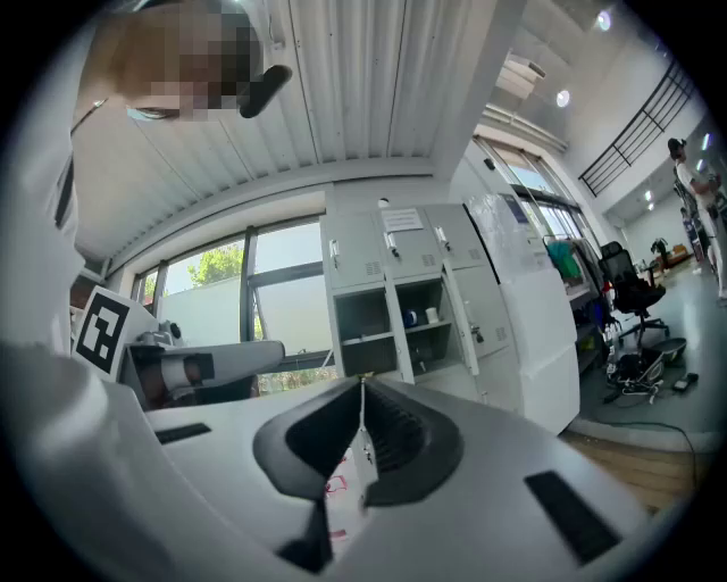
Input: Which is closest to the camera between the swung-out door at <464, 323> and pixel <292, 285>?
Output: The swung-out door at <464, 323> sits closer.
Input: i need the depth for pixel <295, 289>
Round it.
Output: About 5 feet.
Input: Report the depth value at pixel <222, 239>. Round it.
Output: I'd estimate 5 feet.
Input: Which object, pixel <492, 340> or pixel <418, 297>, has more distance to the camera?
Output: Pixel <418, 297> lies farther out.
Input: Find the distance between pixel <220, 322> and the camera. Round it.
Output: The depth is 5 feet.
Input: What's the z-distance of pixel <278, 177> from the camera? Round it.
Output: Its depth is about 5 feet.
